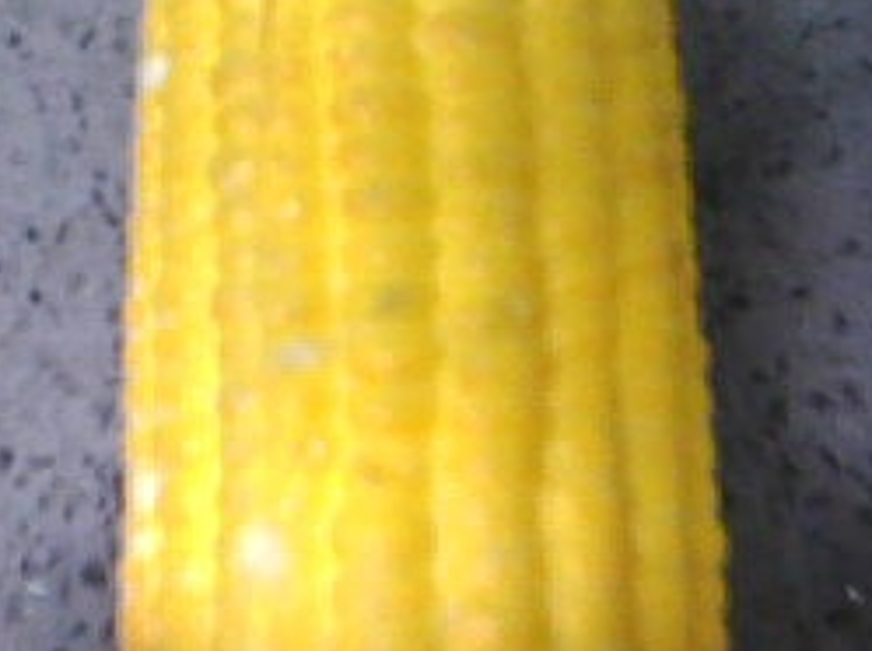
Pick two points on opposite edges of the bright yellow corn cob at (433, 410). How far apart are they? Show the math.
Physical size ≈ 4.7 cm
Edges: (132, 422), (706, 401)
Size in the image = √((706 - 132)² + (422 - 401)²) = 574 px
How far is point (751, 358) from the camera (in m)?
0.18
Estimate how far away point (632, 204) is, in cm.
14.1
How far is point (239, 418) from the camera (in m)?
0.13
